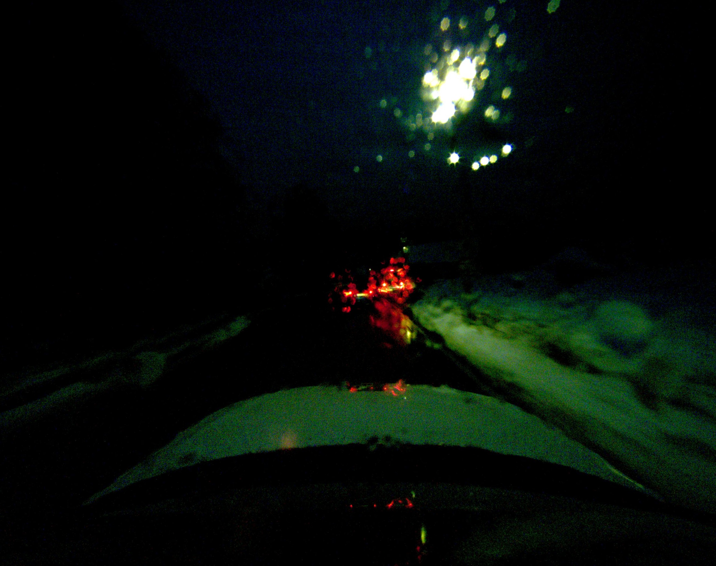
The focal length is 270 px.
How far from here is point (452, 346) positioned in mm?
6060

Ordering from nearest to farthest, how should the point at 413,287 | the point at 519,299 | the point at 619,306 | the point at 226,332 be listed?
the point at 619,306 < the point at 226,332 < the point at 519,299 < the point at 413,287

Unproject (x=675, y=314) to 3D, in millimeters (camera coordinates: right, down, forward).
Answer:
(7504, 778, 6428)

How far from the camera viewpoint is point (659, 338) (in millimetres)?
4802

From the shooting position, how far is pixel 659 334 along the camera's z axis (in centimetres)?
501

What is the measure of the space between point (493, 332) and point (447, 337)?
109 centimetres

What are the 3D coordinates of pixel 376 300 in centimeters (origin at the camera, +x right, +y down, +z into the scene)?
(81, 118, 1648)

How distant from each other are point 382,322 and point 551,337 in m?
5.98

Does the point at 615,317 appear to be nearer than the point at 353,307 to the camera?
Yes

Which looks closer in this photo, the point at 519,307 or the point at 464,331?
the point at 464,331

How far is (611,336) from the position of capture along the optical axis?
197 inches

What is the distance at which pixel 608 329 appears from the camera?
568 cm

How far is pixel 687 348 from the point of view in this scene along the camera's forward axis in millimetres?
4286

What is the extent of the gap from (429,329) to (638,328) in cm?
448

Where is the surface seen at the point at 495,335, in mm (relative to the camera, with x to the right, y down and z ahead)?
(2917, 1183, 5907)

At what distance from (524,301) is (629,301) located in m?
2.95

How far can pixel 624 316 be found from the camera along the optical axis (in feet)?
21.6

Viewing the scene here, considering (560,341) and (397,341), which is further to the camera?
(397,341)

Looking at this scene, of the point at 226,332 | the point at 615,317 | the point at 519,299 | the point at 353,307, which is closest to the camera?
the point at 615,317

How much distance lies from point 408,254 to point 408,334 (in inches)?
2581

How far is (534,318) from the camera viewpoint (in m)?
7.35

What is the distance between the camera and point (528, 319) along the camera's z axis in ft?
22.4

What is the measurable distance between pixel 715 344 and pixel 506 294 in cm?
909
